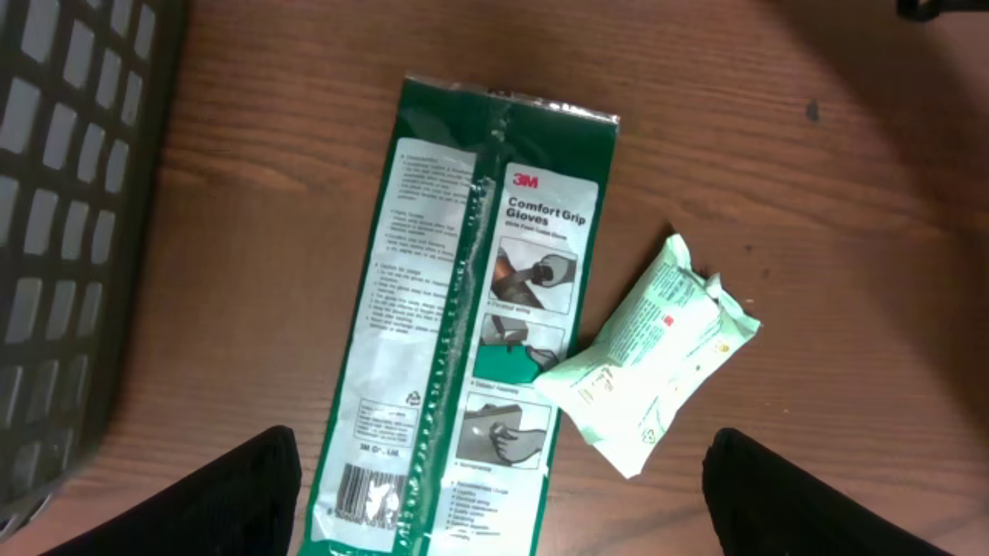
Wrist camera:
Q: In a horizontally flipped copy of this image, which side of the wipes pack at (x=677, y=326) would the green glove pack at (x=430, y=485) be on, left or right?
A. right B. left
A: A
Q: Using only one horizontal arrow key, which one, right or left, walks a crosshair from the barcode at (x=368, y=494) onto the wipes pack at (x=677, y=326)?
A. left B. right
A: B
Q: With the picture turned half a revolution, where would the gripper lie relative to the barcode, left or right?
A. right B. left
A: B
